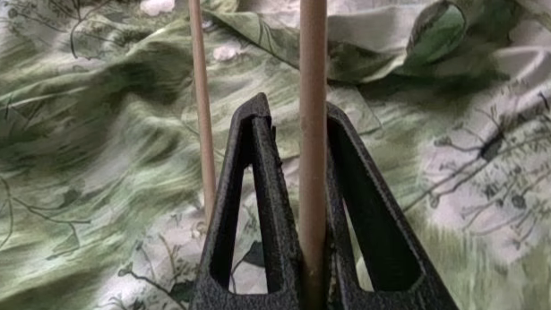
measured depth of the point at (96, 150) (inches): 15.5
measured depth of the point at (479, 80) (inches): 14.8
measured depth of the point at (59, 123) (inches): 15.3
